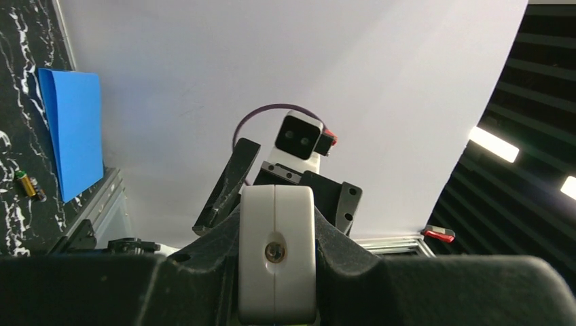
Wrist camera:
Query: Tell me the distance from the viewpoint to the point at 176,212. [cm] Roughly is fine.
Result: Looks like 84 centimeters.
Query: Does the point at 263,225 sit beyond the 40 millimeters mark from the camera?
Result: yes
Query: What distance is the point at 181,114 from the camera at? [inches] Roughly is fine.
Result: Somewhere near 27 inches.
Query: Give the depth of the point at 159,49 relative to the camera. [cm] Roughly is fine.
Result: 62 centimeters or so.
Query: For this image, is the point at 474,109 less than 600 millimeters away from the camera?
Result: no
